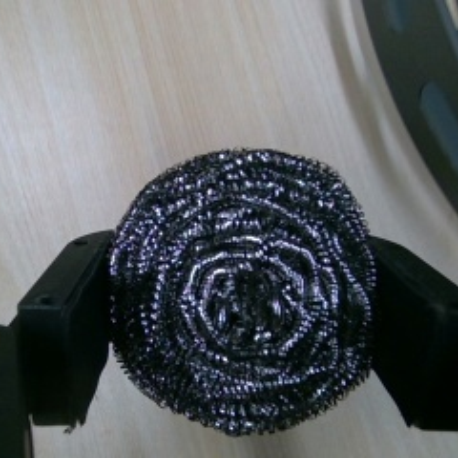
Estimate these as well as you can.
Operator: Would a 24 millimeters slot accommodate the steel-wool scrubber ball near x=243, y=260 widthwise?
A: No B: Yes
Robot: A
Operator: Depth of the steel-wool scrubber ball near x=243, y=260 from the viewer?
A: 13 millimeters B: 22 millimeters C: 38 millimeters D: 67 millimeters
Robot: D
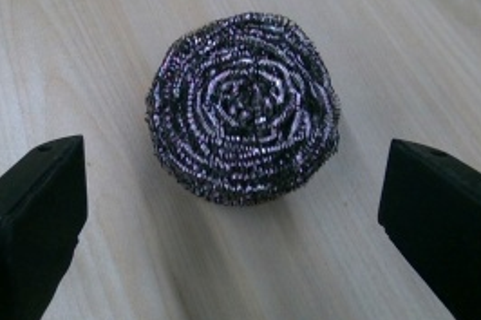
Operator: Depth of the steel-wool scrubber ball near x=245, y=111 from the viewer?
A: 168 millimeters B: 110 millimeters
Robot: B
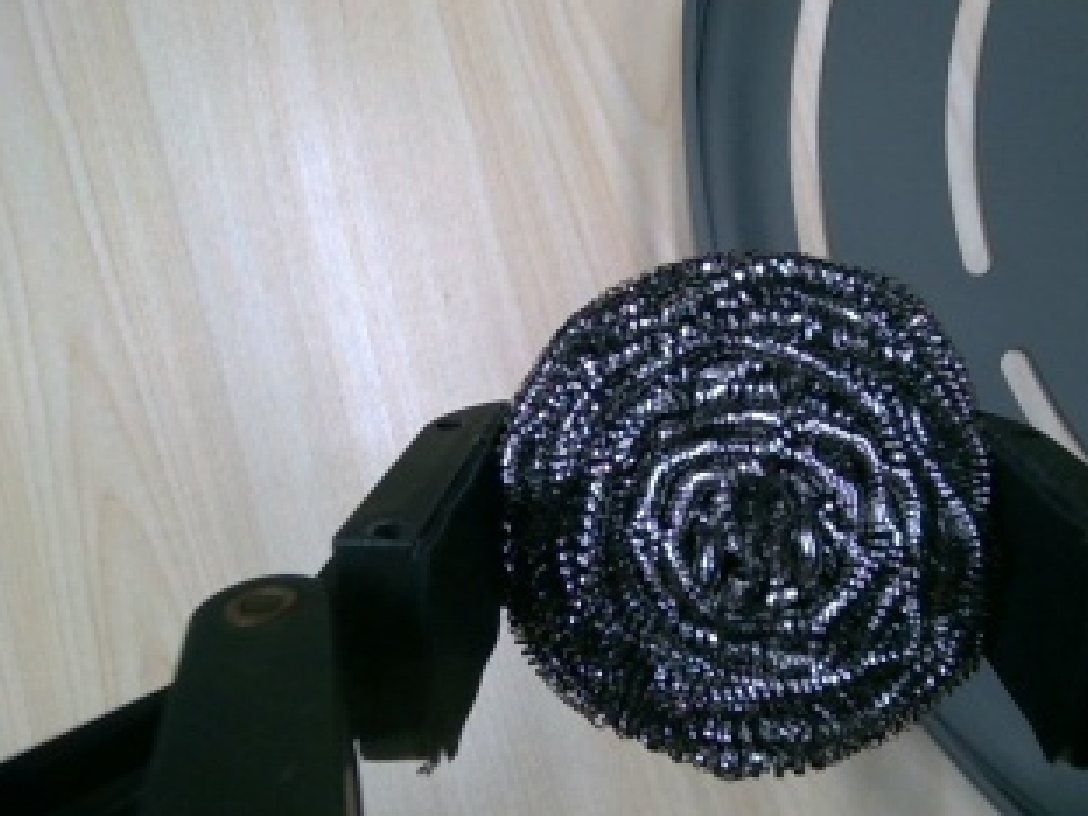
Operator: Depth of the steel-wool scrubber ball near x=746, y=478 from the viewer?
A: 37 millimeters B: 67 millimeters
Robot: B
